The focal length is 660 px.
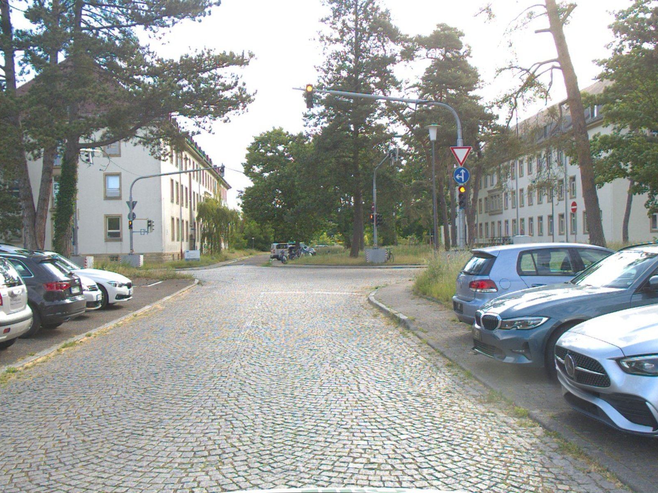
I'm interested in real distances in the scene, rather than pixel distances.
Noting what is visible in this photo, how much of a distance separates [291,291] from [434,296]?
6.93 m

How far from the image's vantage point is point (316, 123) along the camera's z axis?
5501cm

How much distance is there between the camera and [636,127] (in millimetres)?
36086

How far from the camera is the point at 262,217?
6551 centimetres

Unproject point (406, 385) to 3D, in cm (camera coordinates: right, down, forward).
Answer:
(87, 149, 750)

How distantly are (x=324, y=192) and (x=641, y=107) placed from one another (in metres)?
26.7

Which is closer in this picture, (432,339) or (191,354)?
(191,354)

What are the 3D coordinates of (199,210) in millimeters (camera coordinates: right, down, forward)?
(-14934, -3959, 76152)

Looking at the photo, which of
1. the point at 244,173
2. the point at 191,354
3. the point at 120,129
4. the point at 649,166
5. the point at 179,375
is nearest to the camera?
the point at 179,375

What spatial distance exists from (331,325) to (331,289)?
10.2m

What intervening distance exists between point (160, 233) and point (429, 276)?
42.2 metres

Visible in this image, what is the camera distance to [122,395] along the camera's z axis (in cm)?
703

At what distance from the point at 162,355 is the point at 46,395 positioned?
8.28ft

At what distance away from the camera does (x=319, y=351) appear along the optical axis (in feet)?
31.4

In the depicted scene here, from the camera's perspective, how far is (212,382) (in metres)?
7.55

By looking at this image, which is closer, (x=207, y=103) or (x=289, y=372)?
(x=289, y=372)

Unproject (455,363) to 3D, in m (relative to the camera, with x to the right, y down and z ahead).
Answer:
(1.71, 1.50, 8.96)

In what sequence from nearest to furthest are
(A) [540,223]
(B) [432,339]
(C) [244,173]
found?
(B) [432,339]
(C) [244,173]
(A) [540,223]

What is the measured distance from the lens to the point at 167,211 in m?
60.2

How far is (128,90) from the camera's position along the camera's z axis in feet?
81.9

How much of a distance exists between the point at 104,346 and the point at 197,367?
3117 millimetres

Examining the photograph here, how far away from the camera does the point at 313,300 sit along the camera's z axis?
1904 centimetres

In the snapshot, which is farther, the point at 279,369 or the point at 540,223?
the point at 540,223
